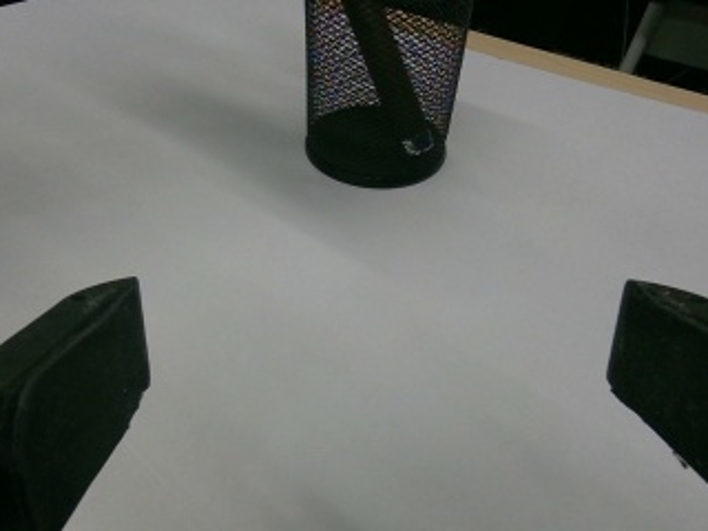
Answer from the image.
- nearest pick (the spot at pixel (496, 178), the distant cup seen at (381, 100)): the distant cup seen at (381, 100)
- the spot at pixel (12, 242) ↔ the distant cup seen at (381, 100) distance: 18.9 centimetres
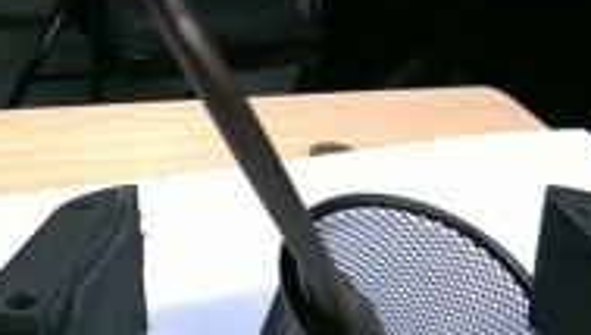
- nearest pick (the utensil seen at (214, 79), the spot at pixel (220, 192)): the utensil seen at (214, 79)
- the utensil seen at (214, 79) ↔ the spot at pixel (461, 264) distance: 15.6 centimetres
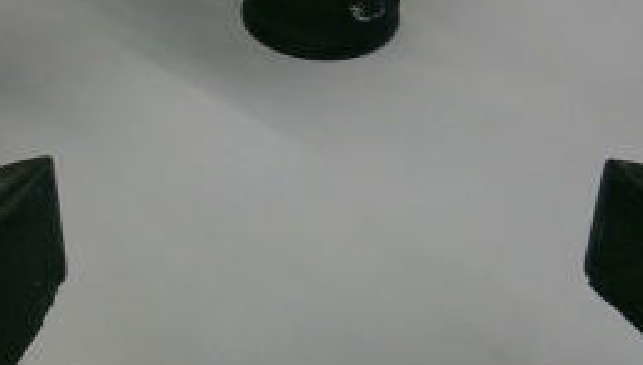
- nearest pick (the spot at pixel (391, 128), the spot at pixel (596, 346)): the spot at pixel (596, 346)
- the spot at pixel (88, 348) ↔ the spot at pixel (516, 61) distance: 22.8 centimetres
